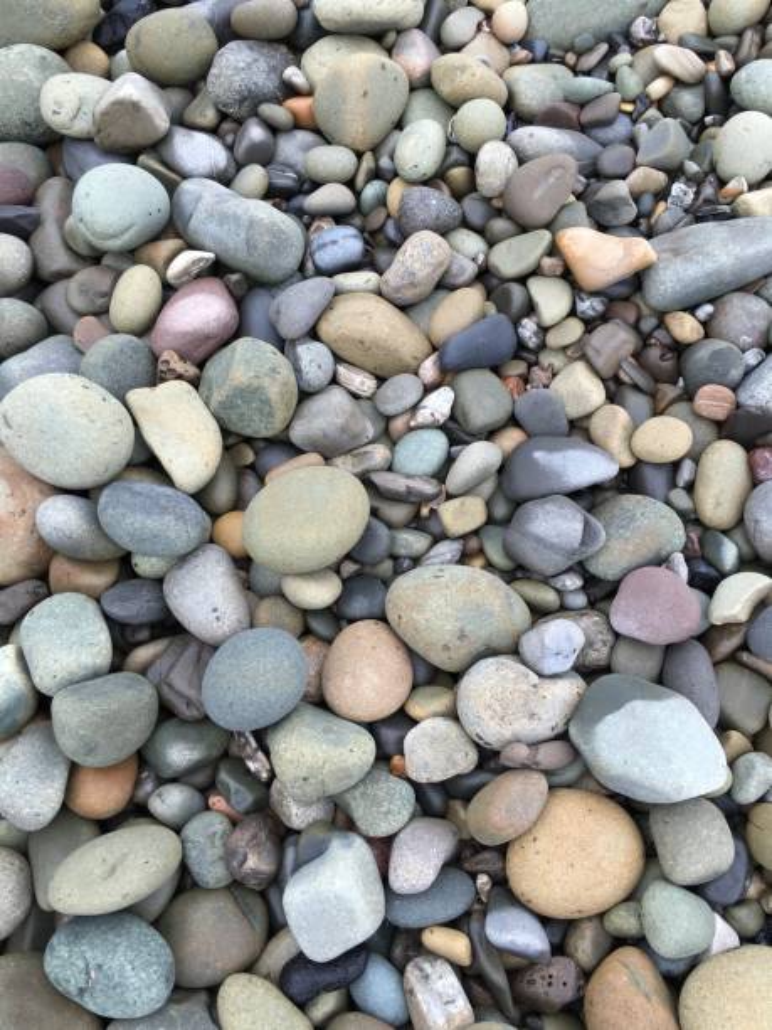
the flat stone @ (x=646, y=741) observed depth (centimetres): 59
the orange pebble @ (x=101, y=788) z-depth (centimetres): 61
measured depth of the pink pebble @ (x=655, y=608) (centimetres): 62
